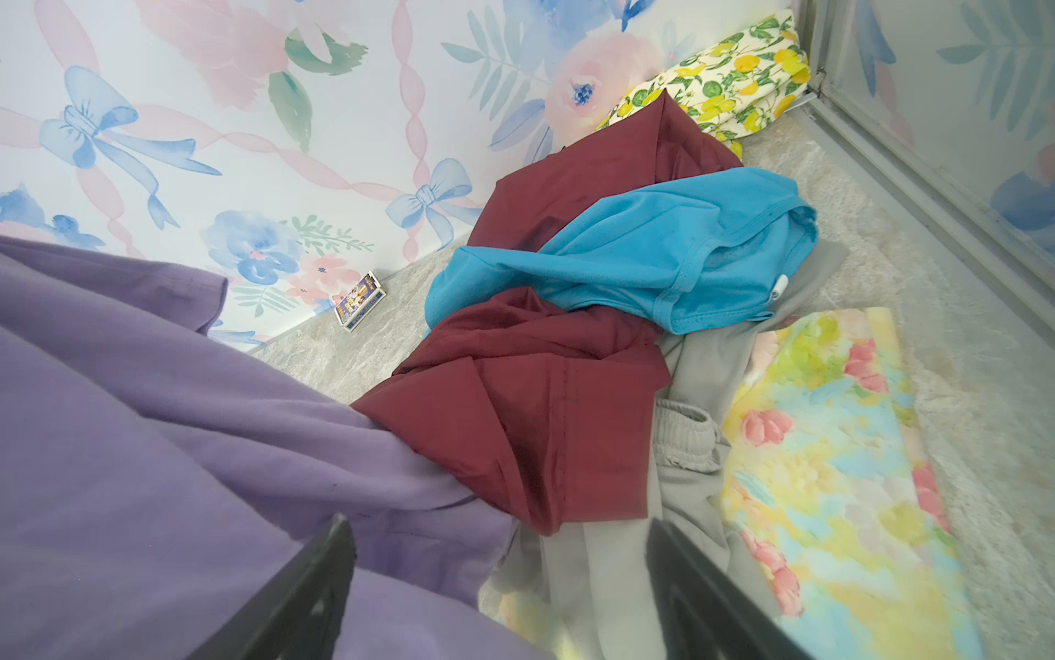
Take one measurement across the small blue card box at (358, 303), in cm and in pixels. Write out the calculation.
Physical span ≈ 9.2 cm
Opposite edges: (340, 322), (379, 281)
Apparent span = √((379 - 340)² + (322 - 281)²) = 57 px
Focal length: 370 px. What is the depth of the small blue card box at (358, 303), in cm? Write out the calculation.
Depth = focal length · physical span / apparent span = 370 · 9.2 / 57 = 59.7 cm
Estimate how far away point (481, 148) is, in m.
0.513
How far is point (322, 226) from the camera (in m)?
0.587
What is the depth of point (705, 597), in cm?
6.8
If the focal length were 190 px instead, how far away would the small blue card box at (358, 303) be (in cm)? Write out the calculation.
Depth = focal length · physical span / apparent span = 190 · 9.2 / 57 = 30.7 cm
